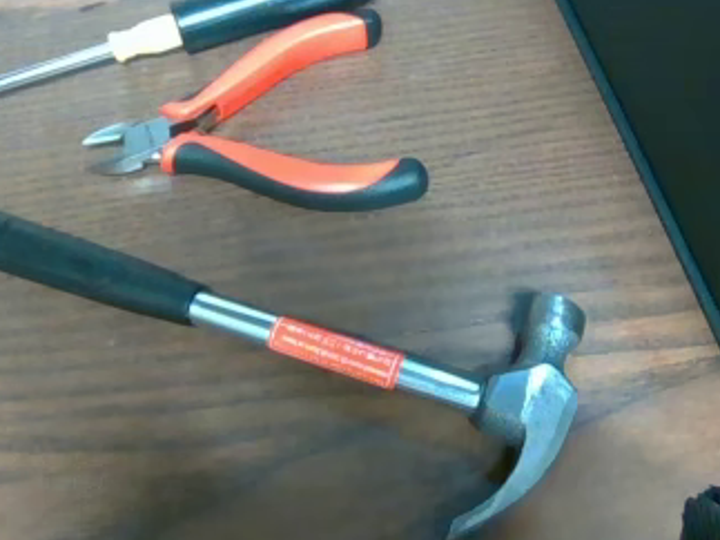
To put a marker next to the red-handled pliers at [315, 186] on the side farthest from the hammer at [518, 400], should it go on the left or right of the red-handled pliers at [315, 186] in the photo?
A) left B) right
A

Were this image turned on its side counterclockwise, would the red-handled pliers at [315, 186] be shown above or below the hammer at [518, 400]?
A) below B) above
A

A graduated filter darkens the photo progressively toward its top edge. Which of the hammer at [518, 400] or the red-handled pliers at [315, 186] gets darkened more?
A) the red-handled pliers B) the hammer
A

